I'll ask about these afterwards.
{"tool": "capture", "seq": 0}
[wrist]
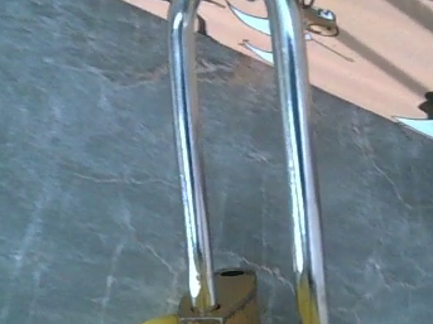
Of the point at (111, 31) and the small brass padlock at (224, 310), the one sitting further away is the point at (111, 31).
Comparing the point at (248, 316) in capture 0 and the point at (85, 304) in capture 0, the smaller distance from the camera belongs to the point at (248, 316) in capture 0.
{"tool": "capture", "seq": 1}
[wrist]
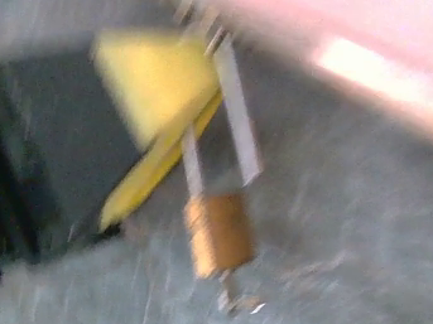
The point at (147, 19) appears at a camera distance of 0.251 m.
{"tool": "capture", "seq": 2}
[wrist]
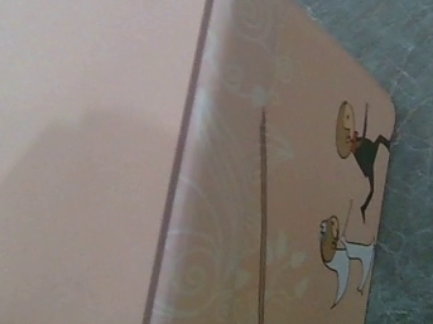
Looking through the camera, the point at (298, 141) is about 0.097 m away.
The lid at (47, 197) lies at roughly 0.089 m from the camera.
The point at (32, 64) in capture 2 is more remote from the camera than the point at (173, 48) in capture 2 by 0.023 m.
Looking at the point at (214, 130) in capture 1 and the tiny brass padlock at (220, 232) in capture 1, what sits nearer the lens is the tiny brass padlock at (220, 232) in capture 1.
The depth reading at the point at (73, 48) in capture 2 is 0.094 m.
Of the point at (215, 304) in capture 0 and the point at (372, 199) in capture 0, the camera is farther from the point at (372, 199) in capture 0.
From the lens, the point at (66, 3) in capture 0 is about 0.123 m away.
